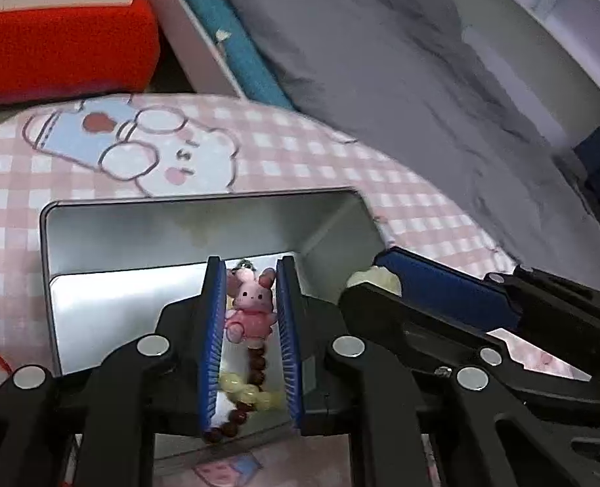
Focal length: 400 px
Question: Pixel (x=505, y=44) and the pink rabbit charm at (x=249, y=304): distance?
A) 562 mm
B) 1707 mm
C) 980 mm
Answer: B

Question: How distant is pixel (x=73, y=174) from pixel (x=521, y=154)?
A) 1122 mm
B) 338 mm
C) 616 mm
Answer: A

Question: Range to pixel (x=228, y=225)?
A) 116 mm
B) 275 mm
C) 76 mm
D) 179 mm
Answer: D

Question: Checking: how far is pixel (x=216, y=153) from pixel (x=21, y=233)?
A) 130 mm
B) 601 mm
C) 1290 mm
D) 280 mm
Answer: A

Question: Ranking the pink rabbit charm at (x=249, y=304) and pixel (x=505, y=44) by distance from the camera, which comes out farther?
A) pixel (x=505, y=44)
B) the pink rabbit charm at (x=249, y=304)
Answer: A

